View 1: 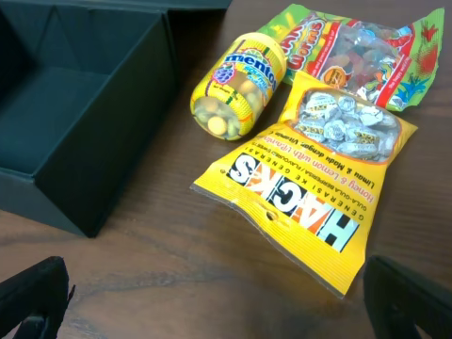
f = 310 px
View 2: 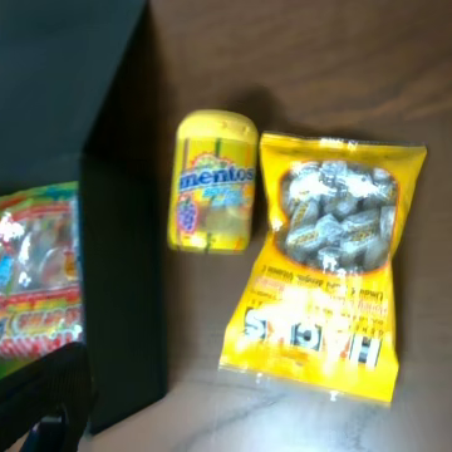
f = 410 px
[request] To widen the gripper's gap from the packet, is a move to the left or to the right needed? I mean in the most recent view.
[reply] right
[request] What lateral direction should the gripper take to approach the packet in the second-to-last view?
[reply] right
